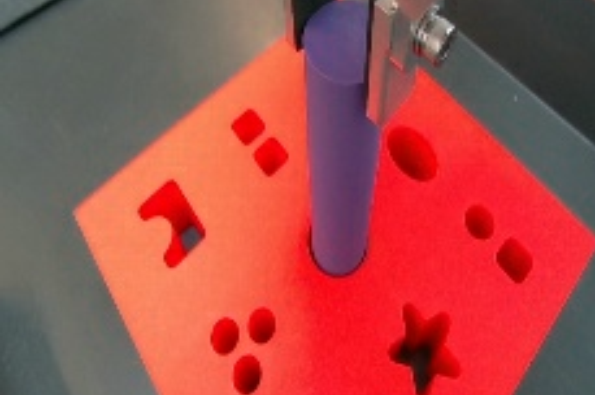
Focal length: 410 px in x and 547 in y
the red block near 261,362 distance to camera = 21cm.
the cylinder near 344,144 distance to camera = 16cm.
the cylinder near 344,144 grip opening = 3cm.
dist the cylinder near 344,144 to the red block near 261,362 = 11cm.
